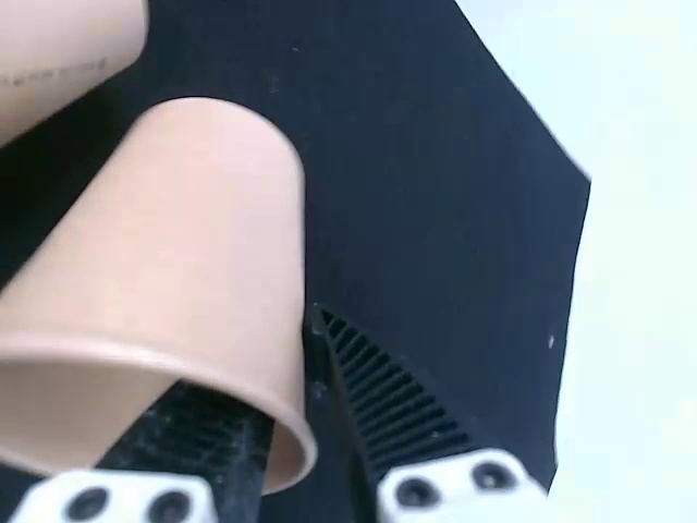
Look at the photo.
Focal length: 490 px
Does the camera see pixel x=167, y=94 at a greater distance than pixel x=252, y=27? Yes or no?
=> No.
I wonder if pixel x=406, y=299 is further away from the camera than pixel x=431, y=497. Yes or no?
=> Yes.
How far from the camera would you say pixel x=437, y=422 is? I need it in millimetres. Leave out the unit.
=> 95
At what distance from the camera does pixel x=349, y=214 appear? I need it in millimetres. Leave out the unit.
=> 270
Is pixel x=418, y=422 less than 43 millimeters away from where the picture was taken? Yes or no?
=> No.
